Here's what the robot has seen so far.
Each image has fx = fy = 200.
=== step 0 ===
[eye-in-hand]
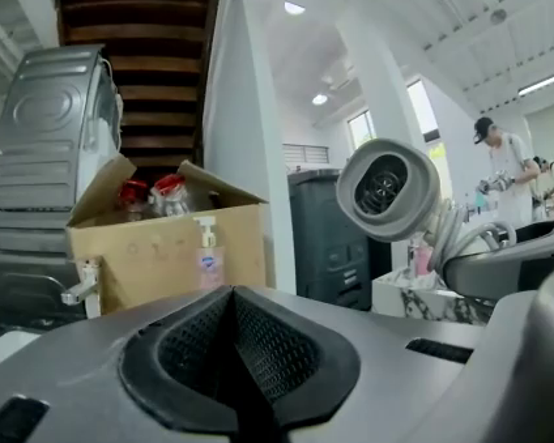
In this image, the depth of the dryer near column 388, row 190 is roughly 4.9 inches.
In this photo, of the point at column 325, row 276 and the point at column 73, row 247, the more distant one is the point at column 325, row 276.
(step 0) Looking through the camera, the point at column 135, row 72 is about 42.6 inches away.
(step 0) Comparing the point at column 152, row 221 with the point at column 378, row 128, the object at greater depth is the point at column 378, row 128.
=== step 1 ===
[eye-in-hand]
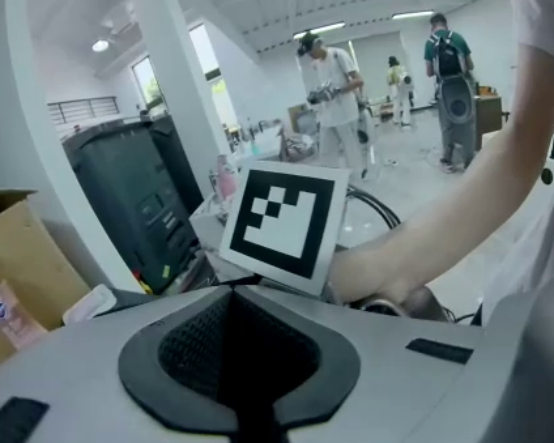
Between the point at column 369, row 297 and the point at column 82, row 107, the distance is 289.3 inches.
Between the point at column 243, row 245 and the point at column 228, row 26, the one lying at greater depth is the point at column 228, row 26.
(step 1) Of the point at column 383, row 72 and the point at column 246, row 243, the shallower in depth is the point at column 246, row 243.
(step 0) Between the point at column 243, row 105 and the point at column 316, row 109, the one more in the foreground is the point at column 243, row 105.
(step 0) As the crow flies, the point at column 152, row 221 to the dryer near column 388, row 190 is 18.7 inches.
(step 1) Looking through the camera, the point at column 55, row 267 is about 10.1 inches away.
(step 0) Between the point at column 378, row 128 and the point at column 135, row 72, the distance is 77.1 inches.
